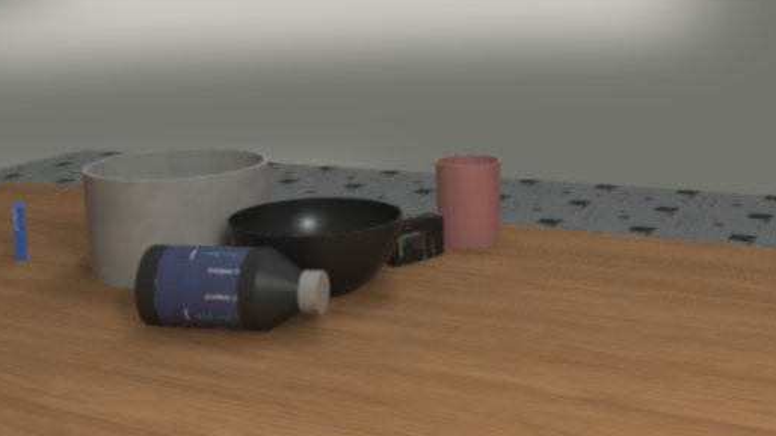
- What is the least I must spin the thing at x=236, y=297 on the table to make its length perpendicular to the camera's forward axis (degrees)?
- ~14°
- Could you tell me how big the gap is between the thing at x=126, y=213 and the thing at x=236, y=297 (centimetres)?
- ~6.0 centimeters
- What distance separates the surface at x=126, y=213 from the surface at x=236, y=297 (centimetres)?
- ~17.9 centimeters
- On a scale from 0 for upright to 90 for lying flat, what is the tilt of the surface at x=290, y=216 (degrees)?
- ~14°
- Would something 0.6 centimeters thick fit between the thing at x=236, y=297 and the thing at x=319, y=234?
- Yes
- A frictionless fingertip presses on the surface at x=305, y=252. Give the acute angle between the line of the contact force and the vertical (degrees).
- ~77°
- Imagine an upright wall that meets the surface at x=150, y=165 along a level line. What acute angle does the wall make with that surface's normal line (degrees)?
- ~89°
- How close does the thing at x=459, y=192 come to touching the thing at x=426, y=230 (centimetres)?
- ~2.4 centimeters
